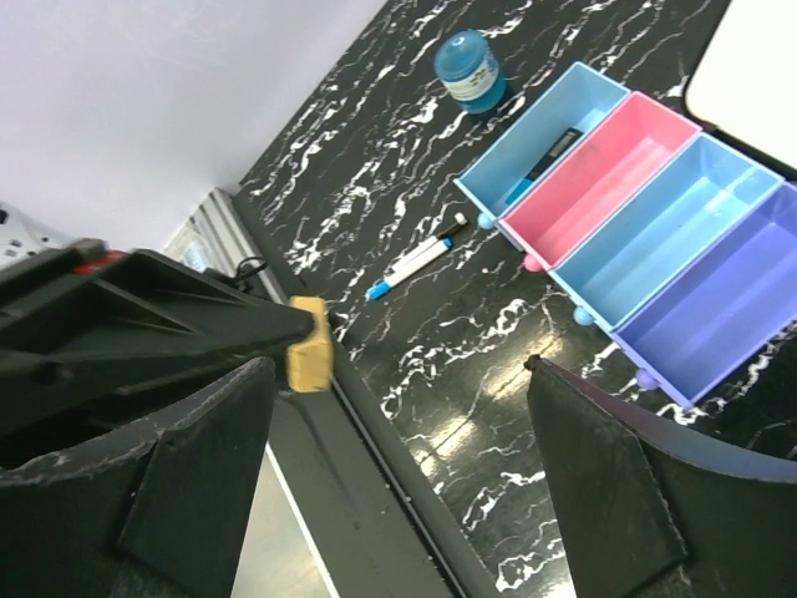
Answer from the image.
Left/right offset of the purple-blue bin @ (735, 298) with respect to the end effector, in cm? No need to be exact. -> 28 cm to the right
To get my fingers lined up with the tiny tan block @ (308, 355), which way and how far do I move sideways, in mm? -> 32 mm to the left
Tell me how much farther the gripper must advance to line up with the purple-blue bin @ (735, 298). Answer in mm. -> approx. 186 mm
